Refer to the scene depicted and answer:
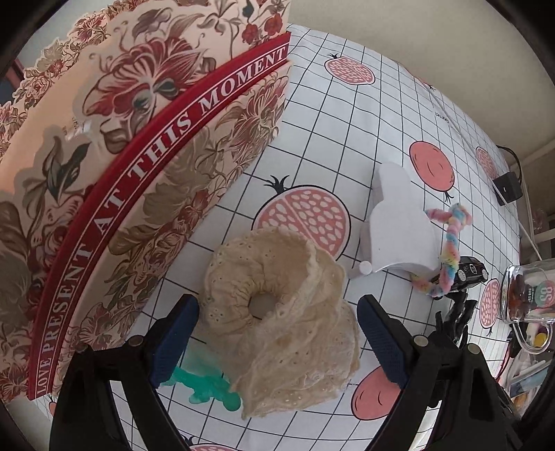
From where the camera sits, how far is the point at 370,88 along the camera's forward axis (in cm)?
17.7

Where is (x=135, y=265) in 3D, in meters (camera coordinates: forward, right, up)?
(0.080, -0.063, -0.012)

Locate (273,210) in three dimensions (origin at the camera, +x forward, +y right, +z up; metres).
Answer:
(0.138, -0.002, 0.018)

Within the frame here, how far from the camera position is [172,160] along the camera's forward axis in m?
0.065

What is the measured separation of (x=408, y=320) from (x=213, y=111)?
0.180 m

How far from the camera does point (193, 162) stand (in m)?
0.077

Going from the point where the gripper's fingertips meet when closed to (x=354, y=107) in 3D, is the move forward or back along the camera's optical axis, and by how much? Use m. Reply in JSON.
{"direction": "forward", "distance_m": 0.036}

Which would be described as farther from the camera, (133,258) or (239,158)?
(239,158)

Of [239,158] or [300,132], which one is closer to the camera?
[239,158]

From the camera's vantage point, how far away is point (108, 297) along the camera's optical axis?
0.225 feet

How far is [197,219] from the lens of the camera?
12.0cm

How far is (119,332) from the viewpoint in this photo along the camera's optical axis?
3.74 inches

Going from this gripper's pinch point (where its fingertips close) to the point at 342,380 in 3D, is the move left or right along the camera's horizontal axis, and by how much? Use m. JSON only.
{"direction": "right", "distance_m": 0.039}

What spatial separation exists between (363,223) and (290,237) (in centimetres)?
6.2

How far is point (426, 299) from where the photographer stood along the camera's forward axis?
5.38 inches

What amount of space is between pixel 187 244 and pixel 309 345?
0.095 metres

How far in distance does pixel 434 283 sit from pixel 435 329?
53 mm

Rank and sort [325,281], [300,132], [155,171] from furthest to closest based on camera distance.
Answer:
[300,132] > [325,281] > [155,171]

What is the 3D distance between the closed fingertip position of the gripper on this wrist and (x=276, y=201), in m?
0.060

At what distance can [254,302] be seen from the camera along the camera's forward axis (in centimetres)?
12.4

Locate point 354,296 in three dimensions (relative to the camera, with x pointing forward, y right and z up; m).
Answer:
(0.132, 0.052, -0.039)

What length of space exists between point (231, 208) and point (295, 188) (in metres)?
0.046

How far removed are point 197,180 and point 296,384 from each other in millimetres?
114

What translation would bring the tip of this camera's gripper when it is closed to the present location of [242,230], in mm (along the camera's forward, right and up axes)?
(3, -21, 40)

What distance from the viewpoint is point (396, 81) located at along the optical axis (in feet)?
0.625

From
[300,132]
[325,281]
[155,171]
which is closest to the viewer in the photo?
[155,171]

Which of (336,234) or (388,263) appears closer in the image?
(388,263)
